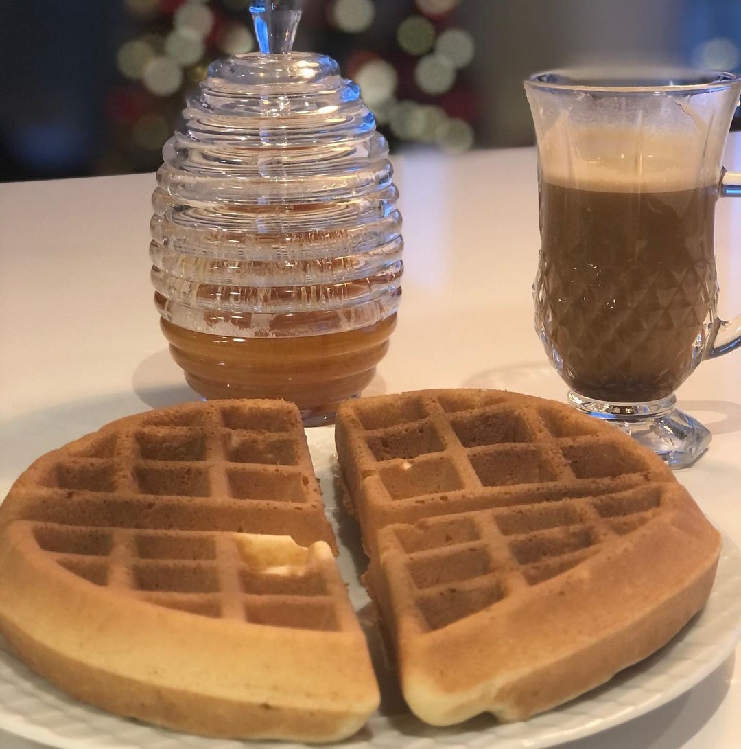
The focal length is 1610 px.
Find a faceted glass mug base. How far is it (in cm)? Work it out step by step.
Position in the image: (652, 426)
Edge pixels: (569, 395), (707, 447)
Size in pixels = sqrt((707 - 569)^2 + (447 - 395)^2) = 147 px
True size ≈ 5.4 cm
Distance = focal length * true size / size in pixels = 1610 * 5.4 / 147 = 59.1 cm
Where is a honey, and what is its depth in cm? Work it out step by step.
Position in the image: (281, 366)
Edge pixels: (175, 362), (373, 366)
Size in pixels = sqrt((373 - 175)^2 + (366 - 362)^2) = 198 px
True size ≈ 7.3 cm
Distance = focal length * true size / size in pixels = 1610 * 7.3 / 198 = 59.4 cm
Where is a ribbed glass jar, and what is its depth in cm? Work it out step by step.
Position in the image: (278, 235)
Edge pixels: (272, 55), (305, 421)
Size in pixels = sqrt((305 - 272)^2 + (421 - 55)^2) = 367 px
True size ≈ 13.3 cm
Distance = focal length * true size / size in pixels = 1610 * 13.3 / 367 = 58.3 cm
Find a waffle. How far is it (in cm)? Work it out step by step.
Position in the image: (515, 546)
Edge pixels: (338, 456), (676, 630)
Size in pixels = sqrt((676 - 338)^2 + (630 - 456)^2) = 380 px
True size ≈ 11.1 cm
Distance = focal length * true size / size in pixels = 1610 * 11.1 / 380 = 47.0 cm
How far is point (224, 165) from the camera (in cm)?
57.9
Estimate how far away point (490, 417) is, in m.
0.547
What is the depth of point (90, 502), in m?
0.489
